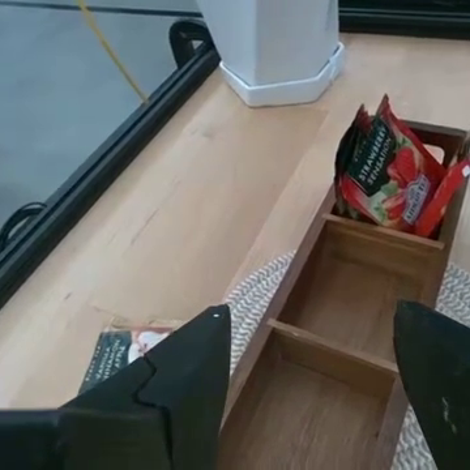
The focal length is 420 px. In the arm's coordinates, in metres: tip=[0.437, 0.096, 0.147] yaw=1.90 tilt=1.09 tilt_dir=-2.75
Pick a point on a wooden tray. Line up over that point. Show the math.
Wooden tray: pixel (316, 404)
Where the gripper would land: (325, 467)
Gap right in the picture ~ -0.001 m
Gap up in the picture ~ 0.030 m
Picture right, in the arm's axes = (cos(yaw), sin(yaw)) = (cos(1.90), sin(1.90)) = (-0.323, 0.946)
Picture up, in the arm's axes = (-sin(yaw), cos(yaw)) = (-0.946, -0.323)
Move = gap right * picture right + gap up * picture up = -0.001 * (-0.323, 0.946) + 0.030 * (-0.946, -0.323) = (-0.028, -0.011) m
Goal = tip + move = (0.437, 0.096) + (-0.028, -0.011) = (0.409, 0.085) m
Length of the move = sqrt((-0.028)**2 + (-0.011)**2) = 0.030 m
Lined up before the move (within 0.02 m)? 0.030 >= 0.02, so no
